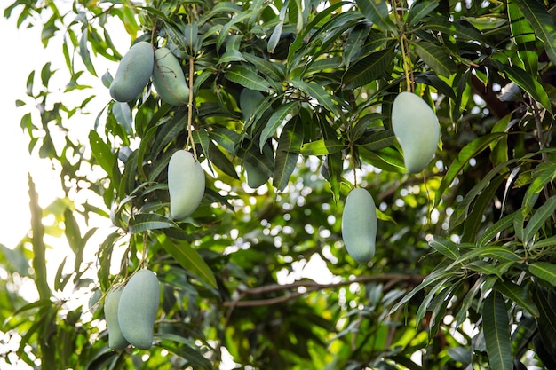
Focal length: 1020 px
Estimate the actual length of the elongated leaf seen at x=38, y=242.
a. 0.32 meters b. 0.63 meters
a. 0.32 meters
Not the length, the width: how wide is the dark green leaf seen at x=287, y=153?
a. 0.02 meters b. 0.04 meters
b. 0.04 meters
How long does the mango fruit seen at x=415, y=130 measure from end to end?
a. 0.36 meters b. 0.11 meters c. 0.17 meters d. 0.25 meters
b. 0.11 meters
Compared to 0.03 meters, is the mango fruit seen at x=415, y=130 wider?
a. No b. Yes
b. Yes
